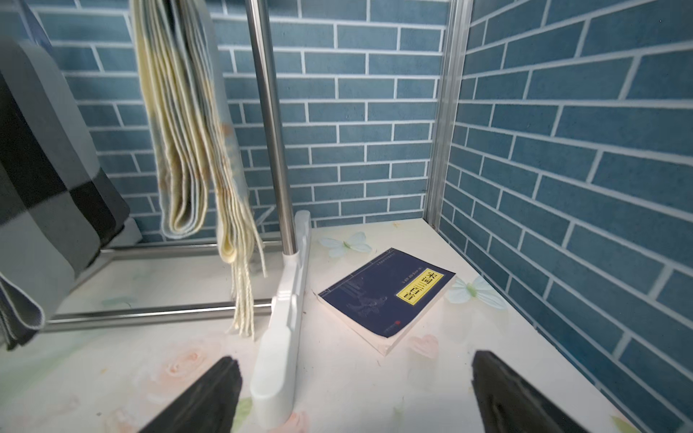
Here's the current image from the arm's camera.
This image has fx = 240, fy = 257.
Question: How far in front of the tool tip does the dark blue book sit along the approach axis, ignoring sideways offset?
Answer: 0.220 meters

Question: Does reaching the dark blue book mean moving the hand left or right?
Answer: right

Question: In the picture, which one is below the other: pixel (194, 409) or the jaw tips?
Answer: pixel (194, 409)

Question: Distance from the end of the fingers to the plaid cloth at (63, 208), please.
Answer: 0.413 meters

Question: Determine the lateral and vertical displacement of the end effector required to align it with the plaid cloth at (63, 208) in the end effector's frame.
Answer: left by 0.354 meters, down by 0.028 meters

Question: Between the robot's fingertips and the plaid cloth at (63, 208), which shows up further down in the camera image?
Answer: the robot's fingertips

